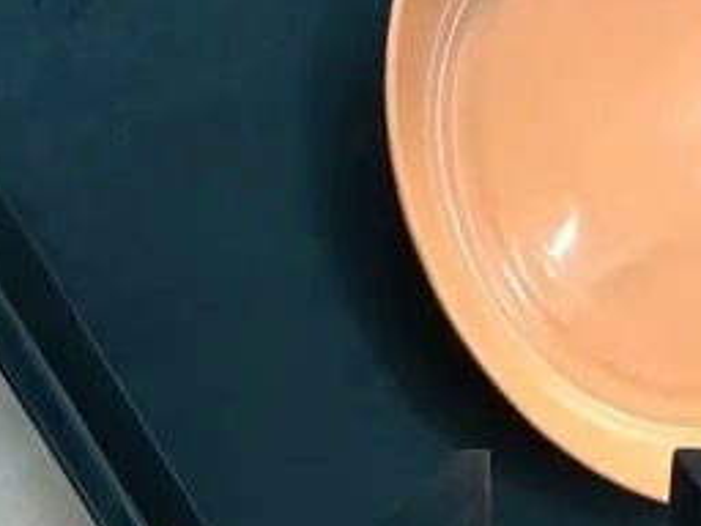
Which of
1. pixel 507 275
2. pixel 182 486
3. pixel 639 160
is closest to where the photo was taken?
pixel 182 486

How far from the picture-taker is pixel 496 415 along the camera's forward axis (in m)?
0.281

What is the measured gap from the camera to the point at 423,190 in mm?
258

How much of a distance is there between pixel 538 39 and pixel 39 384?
0.186 metres

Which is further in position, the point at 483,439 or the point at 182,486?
the point at 483,439

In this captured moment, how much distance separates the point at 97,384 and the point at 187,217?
53 millimetres

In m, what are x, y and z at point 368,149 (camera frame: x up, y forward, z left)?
(0.035, 0.286, -0.007)

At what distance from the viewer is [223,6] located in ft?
0.922

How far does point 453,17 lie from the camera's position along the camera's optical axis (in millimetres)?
282

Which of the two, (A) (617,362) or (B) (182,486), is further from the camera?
(A) (617,362)

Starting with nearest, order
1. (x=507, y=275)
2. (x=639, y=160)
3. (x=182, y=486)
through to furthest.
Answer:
(x=182, y=486) → (x=507, y=275) → (x=639, y=160)

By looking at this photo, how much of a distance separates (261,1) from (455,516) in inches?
9.04

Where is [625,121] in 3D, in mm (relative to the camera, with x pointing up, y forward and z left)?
(50, 306, -97)

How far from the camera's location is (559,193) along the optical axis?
29.2cm

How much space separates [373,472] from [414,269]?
0.064m

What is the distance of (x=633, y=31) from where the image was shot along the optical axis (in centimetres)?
31.3

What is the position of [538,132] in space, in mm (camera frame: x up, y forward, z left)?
(43, 293, -63)

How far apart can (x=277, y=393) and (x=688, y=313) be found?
5.75 inches

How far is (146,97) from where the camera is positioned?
0.886 ft

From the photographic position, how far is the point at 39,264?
0.832 ft

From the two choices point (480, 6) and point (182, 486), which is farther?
point (480, 6)

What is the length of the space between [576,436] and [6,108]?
0.181 metres

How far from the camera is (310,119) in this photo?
0.282 meters
